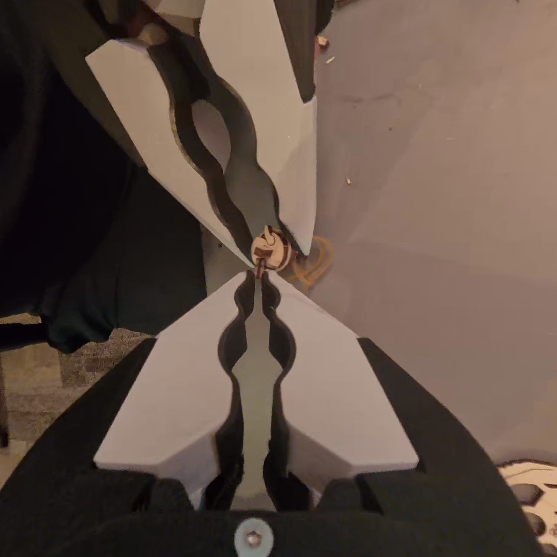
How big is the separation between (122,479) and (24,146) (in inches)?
8.31

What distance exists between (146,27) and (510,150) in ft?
0.491

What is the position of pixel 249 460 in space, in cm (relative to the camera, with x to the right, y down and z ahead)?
(-1.8, 10.8, 18.9)

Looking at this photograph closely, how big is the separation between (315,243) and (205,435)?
0.131 metres

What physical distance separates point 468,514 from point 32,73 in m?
0.269

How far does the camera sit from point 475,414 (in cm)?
14.7

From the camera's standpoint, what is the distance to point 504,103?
0.500ft

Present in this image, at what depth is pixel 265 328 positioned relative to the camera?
0.190m

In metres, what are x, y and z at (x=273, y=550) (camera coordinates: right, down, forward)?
(-0.001, 0.040, 0.046)

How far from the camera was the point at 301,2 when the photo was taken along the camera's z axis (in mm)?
103

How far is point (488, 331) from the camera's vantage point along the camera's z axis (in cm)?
14.8

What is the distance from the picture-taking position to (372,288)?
16.8 centimetres

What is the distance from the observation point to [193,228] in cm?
26.4

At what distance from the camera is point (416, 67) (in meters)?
0.167

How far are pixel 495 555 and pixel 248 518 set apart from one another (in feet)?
0.125

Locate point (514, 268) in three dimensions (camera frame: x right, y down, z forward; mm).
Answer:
(96, -3, 146)

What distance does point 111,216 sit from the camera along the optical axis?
0.273 meters
